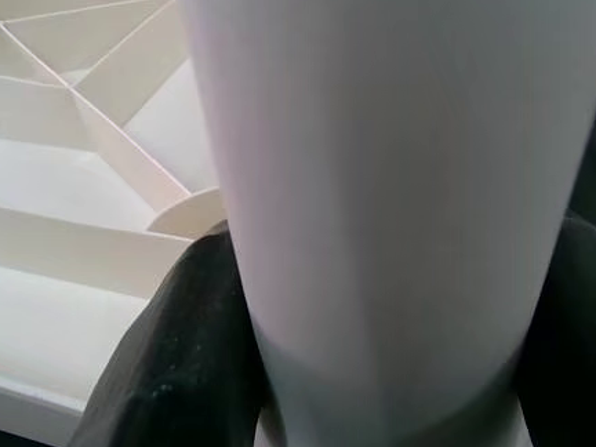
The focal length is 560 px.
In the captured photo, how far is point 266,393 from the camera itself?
0.071m

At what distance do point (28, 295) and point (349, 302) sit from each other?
0.142 meters

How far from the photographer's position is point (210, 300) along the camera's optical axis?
6.4 centimetres

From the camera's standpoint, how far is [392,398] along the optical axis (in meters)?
0.061

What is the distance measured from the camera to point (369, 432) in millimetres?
66

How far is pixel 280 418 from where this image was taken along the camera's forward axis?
2.81 inches

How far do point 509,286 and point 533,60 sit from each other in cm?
2.2

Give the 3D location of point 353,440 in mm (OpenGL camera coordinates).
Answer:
(7, -25, -67)

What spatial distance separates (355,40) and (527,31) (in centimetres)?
1.6

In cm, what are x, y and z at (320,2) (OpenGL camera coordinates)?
(0.2, 1.9, -4.8)

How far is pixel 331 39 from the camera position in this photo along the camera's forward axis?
0.049m

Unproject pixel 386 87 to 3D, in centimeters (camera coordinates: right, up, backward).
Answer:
(0.8, 1.3, -5.0)

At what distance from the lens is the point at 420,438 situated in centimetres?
6.6

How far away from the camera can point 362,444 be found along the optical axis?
68 mm

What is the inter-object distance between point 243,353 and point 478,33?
0.136 ft

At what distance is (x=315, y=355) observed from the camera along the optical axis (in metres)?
0.060

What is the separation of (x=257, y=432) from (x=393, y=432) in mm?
21
